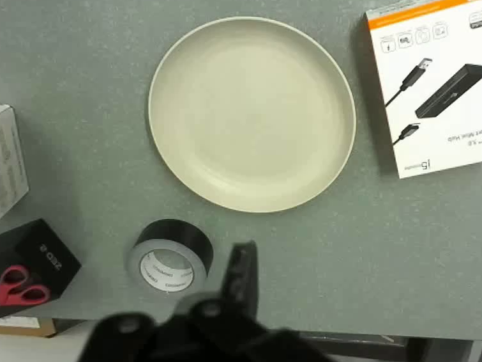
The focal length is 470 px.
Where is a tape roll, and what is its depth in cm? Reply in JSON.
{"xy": [177, 268], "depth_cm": 73.8}
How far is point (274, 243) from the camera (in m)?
0.701
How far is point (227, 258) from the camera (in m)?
0.723
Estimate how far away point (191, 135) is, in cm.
60.8
